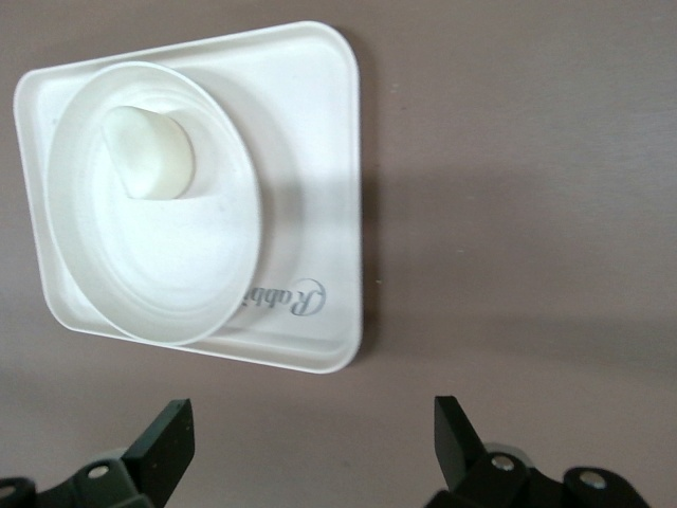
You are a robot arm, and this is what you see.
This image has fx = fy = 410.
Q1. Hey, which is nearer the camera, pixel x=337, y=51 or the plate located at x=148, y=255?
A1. pixel x=337, y=51

